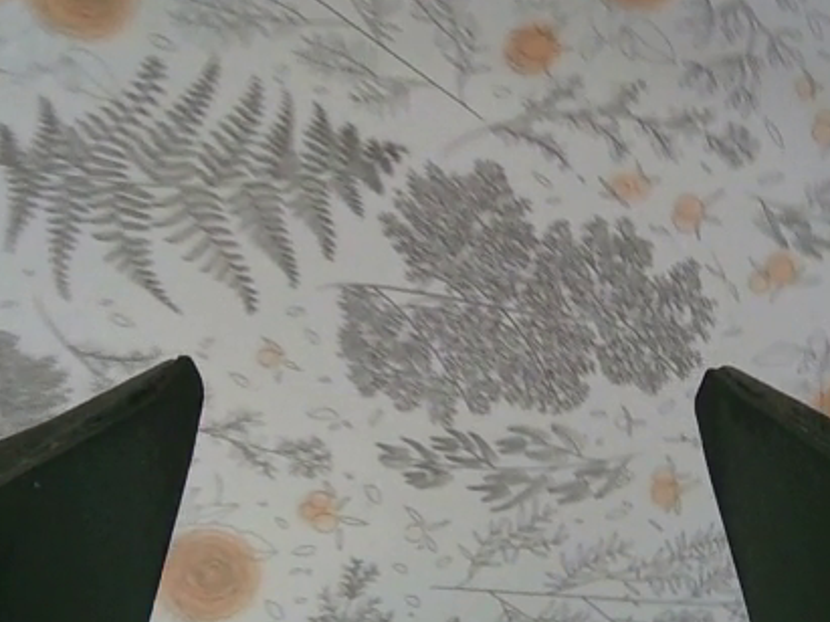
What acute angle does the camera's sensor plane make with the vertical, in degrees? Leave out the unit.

83

